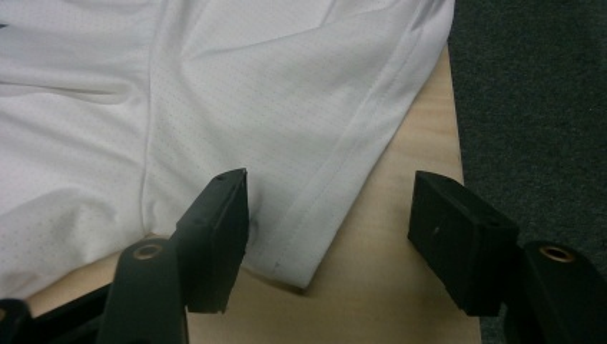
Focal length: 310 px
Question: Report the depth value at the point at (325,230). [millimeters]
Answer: 127 millimeters

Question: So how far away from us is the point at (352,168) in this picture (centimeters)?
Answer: 13.6 centimeters

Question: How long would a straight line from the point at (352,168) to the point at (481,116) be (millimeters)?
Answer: 891 millimeters

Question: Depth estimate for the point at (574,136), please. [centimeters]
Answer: 84.2 centimeters

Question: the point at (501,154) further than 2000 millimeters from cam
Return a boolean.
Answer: false

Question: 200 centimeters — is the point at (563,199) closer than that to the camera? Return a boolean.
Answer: true

